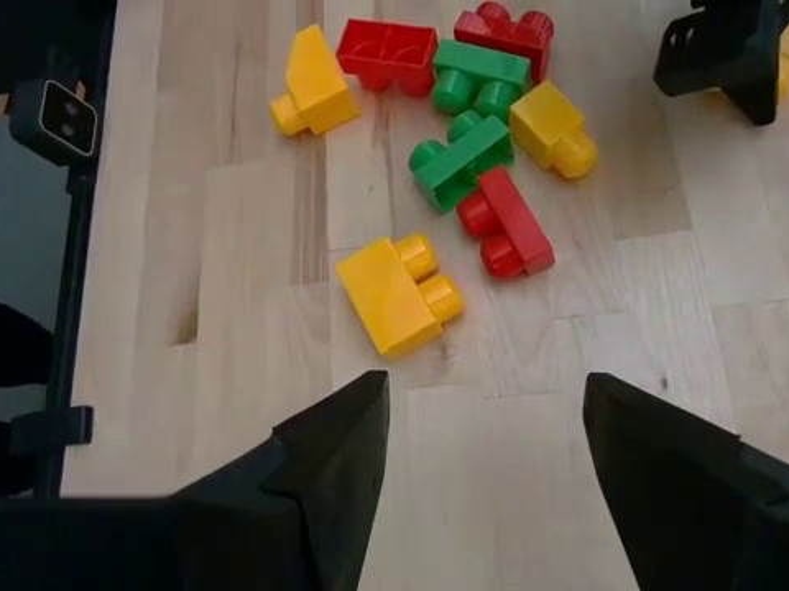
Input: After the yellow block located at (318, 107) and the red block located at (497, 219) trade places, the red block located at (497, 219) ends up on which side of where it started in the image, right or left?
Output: left
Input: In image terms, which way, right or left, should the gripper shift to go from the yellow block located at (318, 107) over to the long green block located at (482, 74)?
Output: right
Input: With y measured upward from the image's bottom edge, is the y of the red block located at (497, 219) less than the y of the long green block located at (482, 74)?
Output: yes
